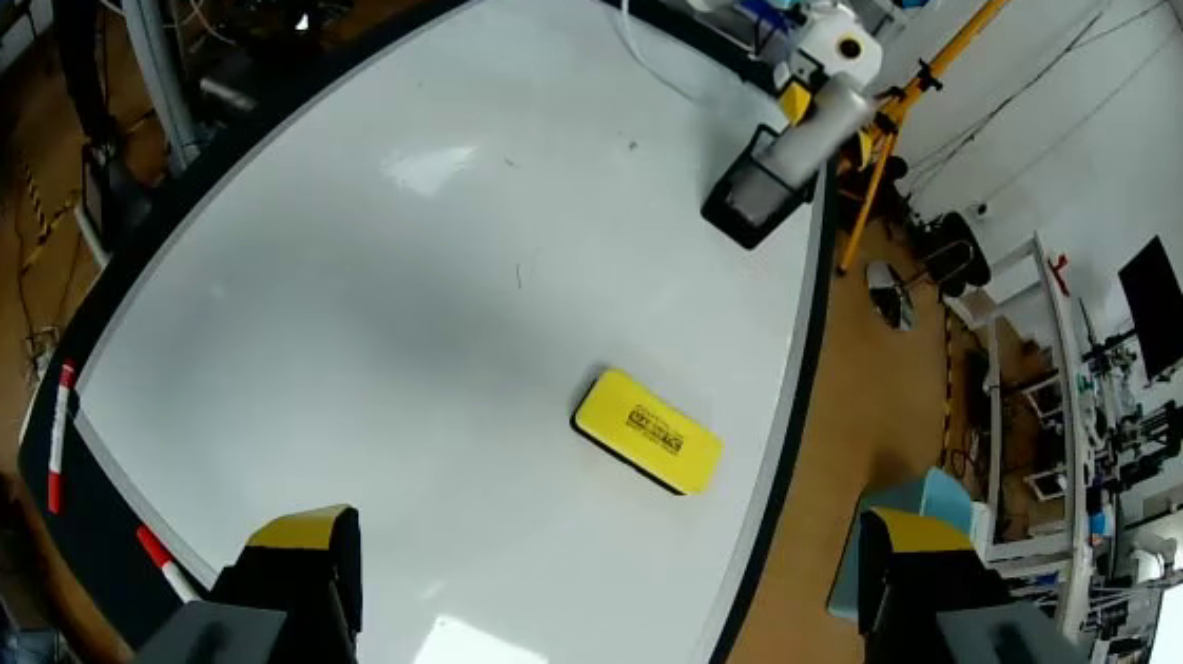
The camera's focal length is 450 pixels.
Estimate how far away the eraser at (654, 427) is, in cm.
33.1
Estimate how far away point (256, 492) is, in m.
0.220
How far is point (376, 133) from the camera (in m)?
0.366
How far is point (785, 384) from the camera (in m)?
0.404
